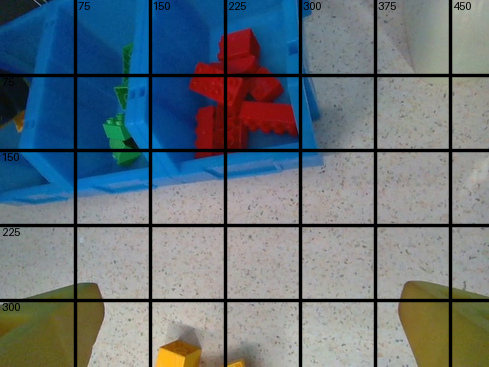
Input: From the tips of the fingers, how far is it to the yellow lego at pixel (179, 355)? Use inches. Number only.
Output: 9.5
